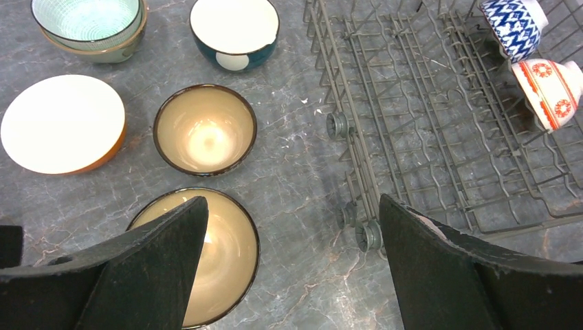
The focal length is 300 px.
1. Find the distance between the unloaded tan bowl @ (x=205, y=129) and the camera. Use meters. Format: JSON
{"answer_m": 0.375}
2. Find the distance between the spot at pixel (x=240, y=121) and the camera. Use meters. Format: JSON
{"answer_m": 0.360}
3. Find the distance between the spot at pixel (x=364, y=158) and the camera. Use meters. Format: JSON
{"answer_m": 0.304}
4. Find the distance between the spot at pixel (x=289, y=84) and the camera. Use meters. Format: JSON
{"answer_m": 0.431}
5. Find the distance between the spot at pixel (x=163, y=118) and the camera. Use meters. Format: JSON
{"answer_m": 0.330}
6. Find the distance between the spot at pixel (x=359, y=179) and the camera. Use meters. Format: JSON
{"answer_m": 0.344}
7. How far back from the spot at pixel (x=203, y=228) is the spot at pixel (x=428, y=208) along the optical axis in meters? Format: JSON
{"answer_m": 0.251}
